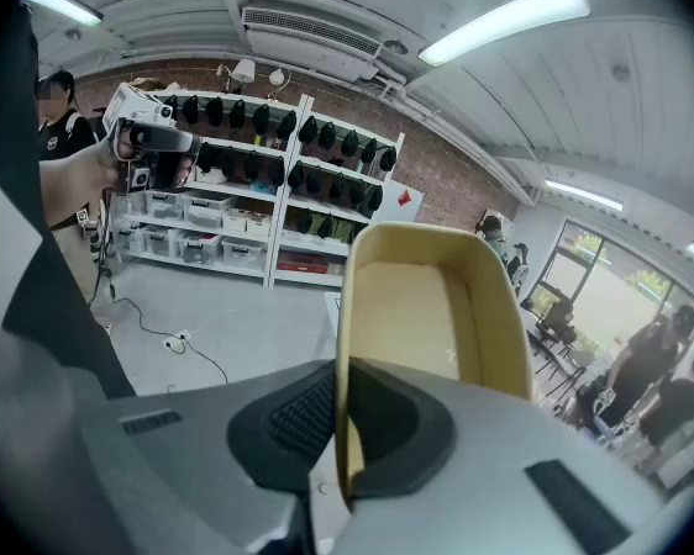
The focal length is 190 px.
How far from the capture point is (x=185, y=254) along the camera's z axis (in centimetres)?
161.3

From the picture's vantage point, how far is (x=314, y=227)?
2105 mm

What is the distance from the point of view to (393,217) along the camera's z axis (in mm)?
2067

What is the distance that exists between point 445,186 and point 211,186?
3.186 m

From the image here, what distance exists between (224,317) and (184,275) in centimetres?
79.9

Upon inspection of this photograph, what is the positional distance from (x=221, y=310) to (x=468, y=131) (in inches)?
162.19

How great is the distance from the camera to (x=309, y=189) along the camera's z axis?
1.641 meters

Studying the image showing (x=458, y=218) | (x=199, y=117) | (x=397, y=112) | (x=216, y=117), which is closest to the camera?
(x=216, y=117)

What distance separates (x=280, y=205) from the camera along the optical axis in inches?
65.78

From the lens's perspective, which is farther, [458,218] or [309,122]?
[458,218]

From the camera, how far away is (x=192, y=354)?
1.069 m

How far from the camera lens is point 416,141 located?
2.168 metres

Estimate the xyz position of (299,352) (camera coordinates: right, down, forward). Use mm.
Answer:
(-393, 625, 1476)

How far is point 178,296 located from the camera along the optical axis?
141.1 centimetres

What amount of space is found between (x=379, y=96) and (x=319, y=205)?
1.550 m

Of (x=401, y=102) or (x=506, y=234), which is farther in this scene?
(x=506, y=234)

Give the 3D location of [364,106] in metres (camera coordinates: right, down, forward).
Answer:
(0.231, -2.136, 1.810)
